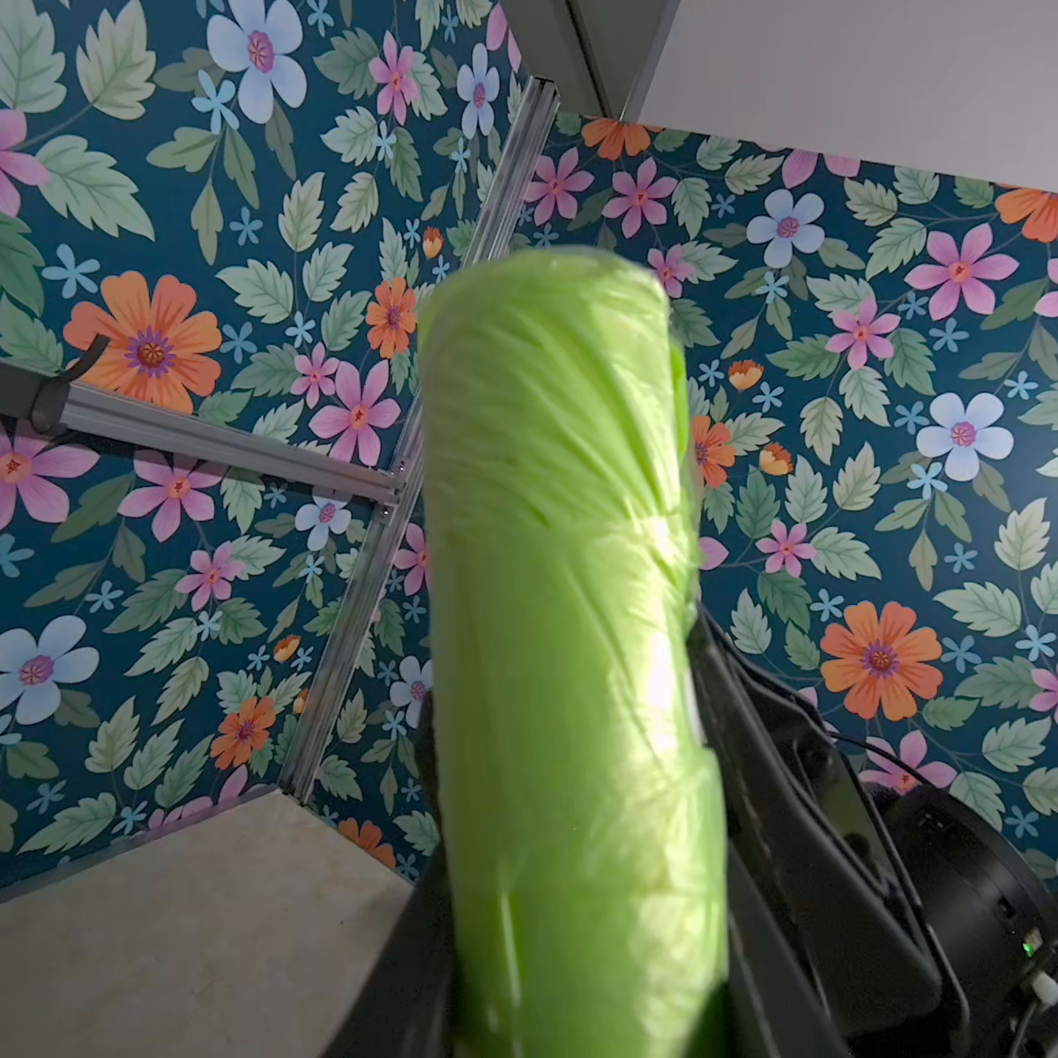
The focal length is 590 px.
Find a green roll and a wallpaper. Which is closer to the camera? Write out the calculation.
Green roll: at (577, 765), depth ≈ 6.9 cm
Wallpaper: at (201, 182), depth ≈ 46.6 cm
Depths: 6.9 < 46.6
Closer to the camera: green roll
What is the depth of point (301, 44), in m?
0.498
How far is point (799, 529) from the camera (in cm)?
69.0
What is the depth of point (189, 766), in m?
0.667
